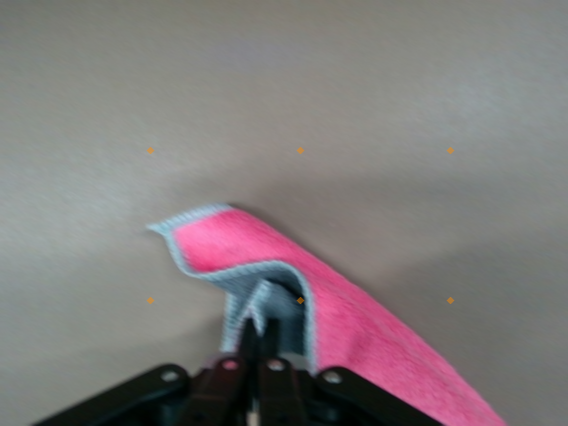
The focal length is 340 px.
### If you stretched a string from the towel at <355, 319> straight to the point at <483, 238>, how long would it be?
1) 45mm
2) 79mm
2

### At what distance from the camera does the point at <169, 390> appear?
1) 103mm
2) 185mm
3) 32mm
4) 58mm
1

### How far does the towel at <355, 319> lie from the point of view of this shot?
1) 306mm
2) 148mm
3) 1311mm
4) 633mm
2

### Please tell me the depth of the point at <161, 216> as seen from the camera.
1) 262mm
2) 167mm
2

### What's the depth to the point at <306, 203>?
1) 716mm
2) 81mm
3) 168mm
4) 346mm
3

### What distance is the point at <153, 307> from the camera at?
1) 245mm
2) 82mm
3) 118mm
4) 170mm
4

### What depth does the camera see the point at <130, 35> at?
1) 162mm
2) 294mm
1

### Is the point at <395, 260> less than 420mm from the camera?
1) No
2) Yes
2

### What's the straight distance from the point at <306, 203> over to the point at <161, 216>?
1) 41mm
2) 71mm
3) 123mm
2

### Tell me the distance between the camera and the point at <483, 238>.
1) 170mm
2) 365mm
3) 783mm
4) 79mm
1

